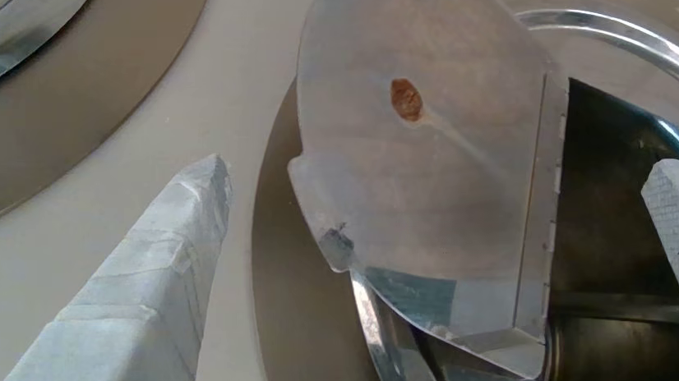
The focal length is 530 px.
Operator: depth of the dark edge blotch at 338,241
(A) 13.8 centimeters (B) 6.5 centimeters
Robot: A
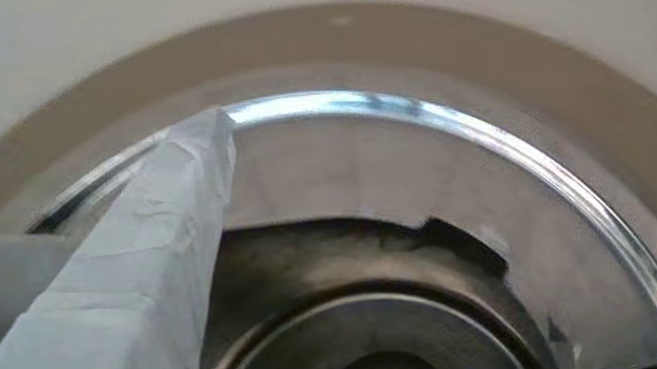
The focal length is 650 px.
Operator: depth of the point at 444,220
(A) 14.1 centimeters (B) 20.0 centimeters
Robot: B
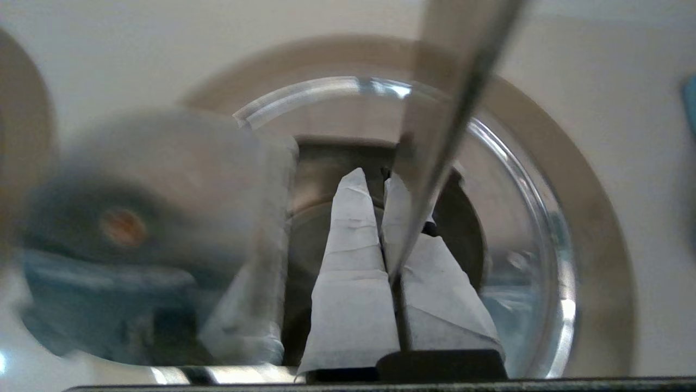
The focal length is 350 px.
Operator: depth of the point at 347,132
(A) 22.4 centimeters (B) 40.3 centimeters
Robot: A
